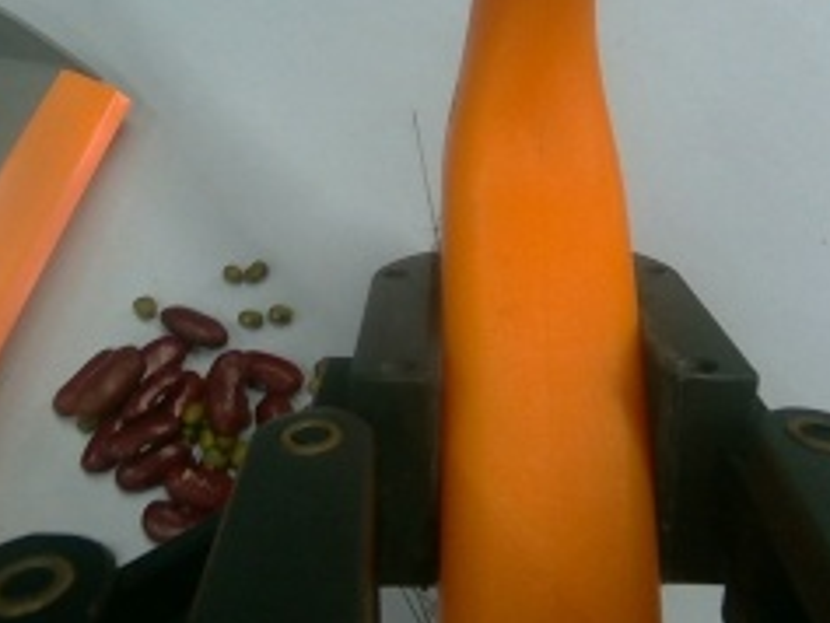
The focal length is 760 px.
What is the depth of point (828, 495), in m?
0.063
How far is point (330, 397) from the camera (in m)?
0.086
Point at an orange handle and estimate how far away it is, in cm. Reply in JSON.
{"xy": [548, 467], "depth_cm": 7.8}
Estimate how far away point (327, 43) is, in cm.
21.6
